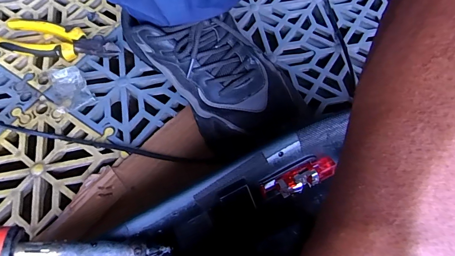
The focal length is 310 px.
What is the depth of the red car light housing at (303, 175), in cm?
25.5
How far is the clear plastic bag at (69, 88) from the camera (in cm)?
35.8
